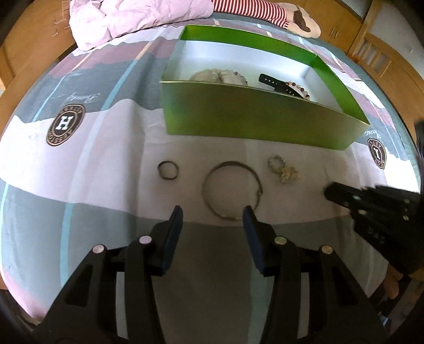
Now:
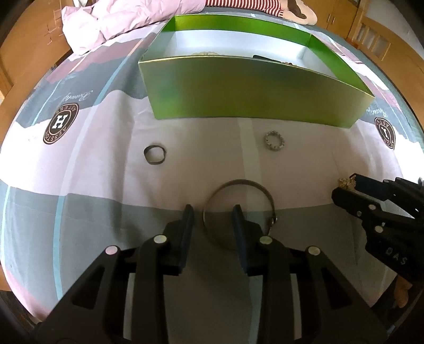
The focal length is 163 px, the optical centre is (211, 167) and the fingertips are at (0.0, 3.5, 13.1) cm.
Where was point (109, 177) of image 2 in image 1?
[122, 189]
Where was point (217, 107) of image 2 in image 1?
[227, 129]
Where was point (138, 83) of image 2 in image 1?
[148, 92]
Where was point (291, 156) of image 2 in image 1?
[291, 178]
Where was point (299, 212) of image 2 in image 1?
[294, 227]
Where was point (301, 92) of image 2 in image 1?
[304, 121]
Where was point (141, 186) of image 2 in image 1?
[154, 200]
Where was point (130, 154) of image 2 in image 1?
[143, 168]
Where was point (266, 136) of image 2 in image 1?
[270, 160]
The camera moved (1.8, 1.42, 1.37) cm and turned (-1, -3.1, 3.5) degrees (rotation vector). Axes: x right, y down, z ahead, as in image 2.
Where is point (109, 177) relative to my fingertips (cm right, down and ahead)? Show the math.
Match in image 1: (122, 189)
Lens distortion: too large to triangulate
Depth ~ 12.4 cm
Right of the camera ~ -9.1 cm
Down from the camera ~ 0.9 cm
Offset = (right, down, depth) - fingertips = (-9.1, 0.9, 12.4) - (0.0, 3.5, 13.1) = (-9.1, -2.6, -0.7) cm
Between the fingers? no
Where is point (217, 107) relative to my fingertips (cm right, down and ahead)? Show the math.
Match in image 1: (227, 129)
Lens distortion: small
Without the rotation = (227, 129) rotated by (1, 3.1, -3.5) degrees = (234, 125)
Disparity in y = 125 - 107 = 18 px
Pixels from centre = 125 - 167 = -42 px
Depth = (focal length * move down - pixels from centre * move ahead) / disparity = (163 * 1.42 - (-42) * 1.37) / 18 = (231.46 - (-57.54)) / 18 = 289 / 18 = 16.1 cm
Right of the camera ~ 0.6 cm
Down from the camera ~ -6.2 cm
Offset = (right, down, depth) - fingertips = (0.6, -6.2, 16.1) - (0.0, 3.5, 13.1) = (0.6, -9.7, 3.0) cm
Between the fingers? no
